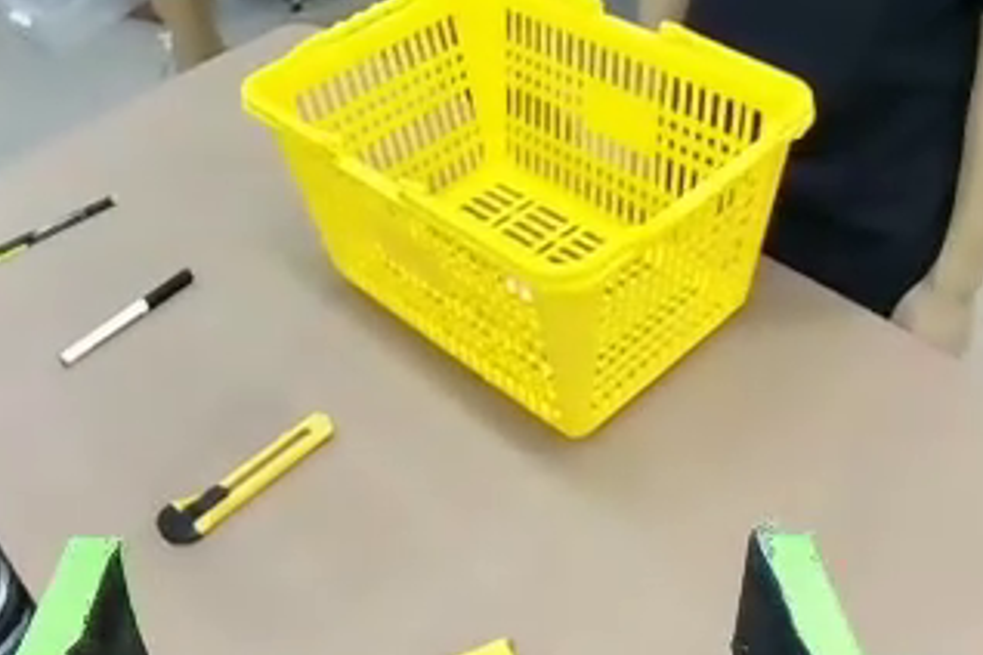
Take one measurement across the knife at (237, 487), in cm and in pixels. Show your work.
Physical size ≈ 14.2 cm
Endpoints: (161, 536), (331, 429)
Size in the image = √((331 − 161)² + (536 − 429)²) = 201 px
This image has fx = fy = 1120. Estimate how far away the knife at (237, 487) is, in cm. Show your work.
Distance = focal length × physical size ÷ size in the image = 1120 × 14.2 ÷ 201 = 79.1 cm
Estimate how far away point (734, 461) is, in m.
0.720
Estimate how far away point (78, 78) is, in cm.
322.0
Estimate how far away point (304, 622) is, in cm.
67.2
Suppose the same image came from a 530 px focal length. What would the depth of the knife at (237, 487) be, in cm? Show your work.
Distance = focal length × physical size ÷ size in the image = 530 × 14.2 ÷ 201 = 37.4 cm
